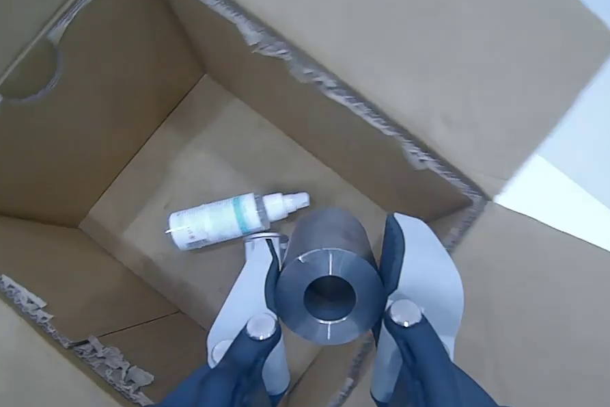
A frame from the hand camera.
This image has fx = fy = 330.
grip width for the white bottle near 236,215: 4 centimeters.
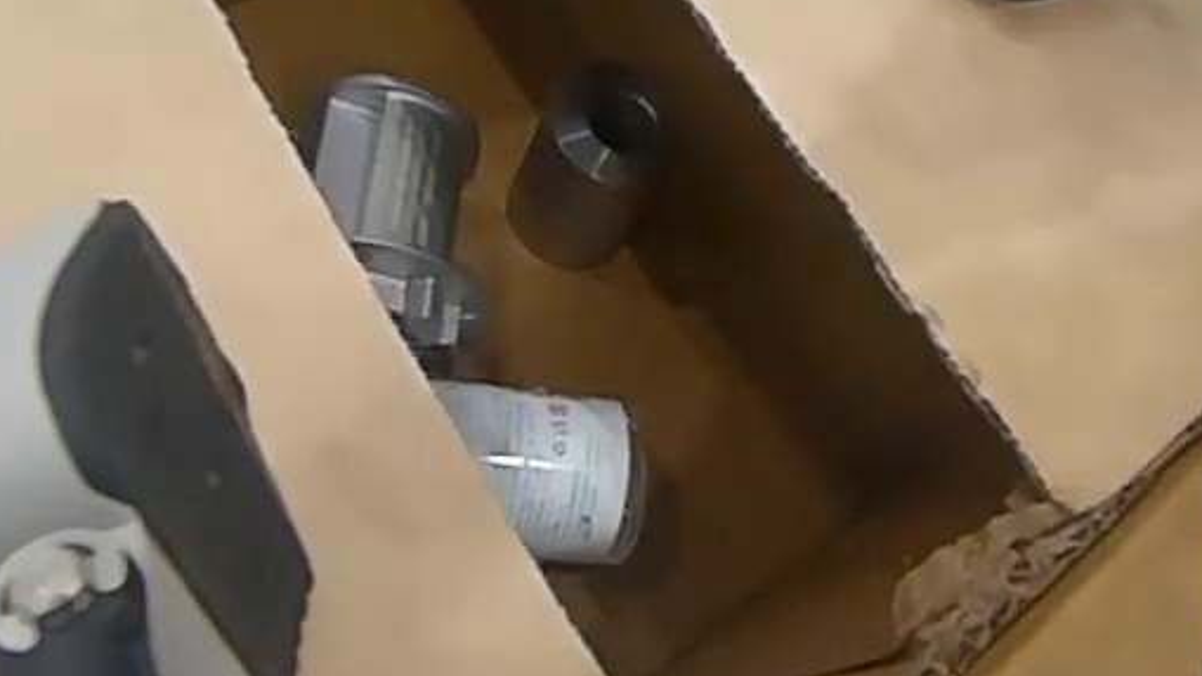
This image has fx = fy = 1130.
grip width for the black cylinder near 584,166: 3 centimeters.
